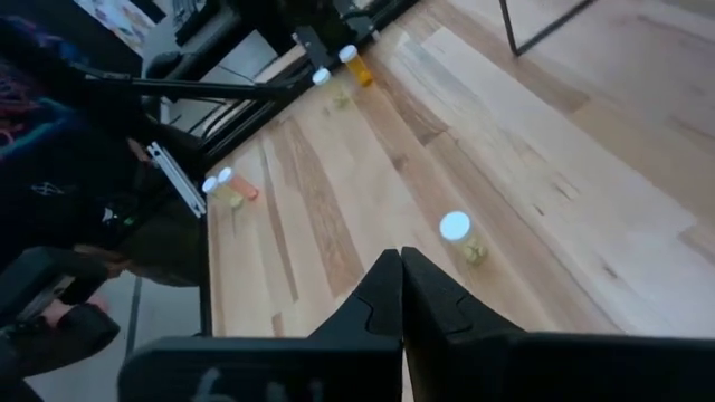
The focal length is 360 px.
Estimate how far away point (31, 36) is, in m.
0.488
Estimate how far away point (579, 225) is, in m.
0.309
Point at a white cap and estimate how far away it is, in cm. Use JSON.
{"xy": [455, 225], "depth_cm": 30.1}
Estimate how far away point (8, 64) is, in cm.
48.7
